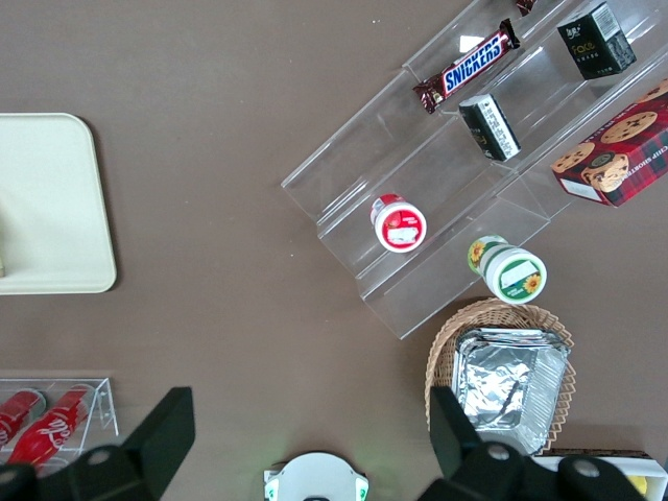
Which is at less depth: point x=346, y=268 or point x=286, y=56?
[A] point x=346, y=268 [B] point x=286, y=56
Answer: [B] point x=286, y=56
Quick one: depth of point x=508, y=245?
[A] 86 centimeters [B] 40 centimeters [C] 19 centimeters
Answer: [B] 40 centimeters
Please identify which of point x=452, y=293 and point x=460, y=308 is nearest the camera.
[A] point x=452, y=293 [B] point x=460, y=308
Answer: [A] point x=452, y=293
